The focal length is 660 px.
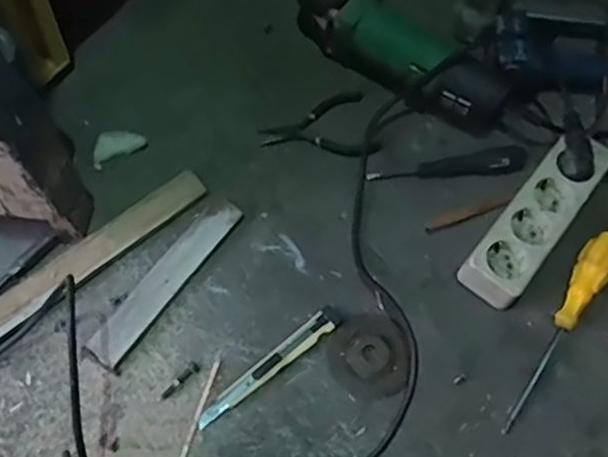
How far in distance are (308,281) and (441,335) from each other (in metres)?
0.13

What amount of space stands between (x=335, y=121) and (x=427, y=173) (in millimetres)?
111

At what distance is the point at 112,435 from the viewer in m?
0.56

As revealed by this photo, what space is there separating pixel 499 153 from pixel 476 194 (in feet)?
0.16

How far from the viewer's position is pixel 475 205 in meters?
0.69

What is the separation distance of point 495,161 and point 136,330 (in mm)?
397

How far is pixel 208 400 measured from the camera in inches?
22.62

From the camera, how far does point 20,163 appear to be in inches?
19.84

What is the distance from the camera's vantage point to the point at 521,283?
0.60m

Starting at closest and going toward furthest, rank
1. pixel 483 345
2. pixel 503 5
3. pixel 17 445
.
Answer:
pixel 17 445, pixel 483 345, pixel 503 5

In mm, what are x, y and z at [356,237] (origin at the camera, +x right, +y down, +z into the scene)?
(51, 9, 650)

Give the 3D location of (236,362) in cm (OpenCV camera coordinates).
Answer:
(-6.1, 12.1, 59.3)

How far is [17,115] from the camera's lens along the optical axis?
1.621ft

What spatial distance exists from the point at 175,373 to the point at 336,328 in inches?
5.90

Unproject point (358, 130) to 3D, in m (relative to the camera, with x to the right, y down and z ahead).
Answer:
(0.056, -0.100, 0.687)

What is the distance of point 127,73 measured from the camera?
0.74 meters

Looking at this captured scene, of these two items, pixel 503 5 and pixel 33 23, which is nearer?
pixel 33 23

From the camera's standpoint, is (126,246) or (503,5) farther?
(503,5)

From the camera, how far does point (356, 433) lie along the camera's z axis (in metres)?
0.57

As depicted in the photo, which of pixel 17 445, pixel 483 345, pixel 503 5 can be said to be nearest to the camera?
pixel 17 445

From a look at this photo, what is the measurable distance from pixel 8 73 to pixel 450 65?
0.41m

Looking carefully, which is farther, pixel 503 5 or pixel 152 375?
pixel 503 5

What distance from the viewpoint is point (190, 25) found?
2.498 ft
